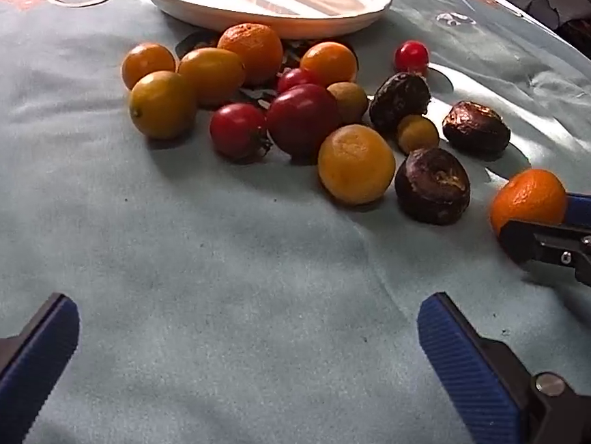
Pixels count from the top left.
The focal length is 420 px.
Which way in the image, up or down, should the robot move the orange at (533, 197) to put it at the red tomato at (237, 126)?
up
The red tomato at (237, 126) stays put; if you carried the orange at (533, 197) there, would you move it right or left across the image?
left
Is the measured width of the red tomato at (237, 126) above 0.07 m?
nope
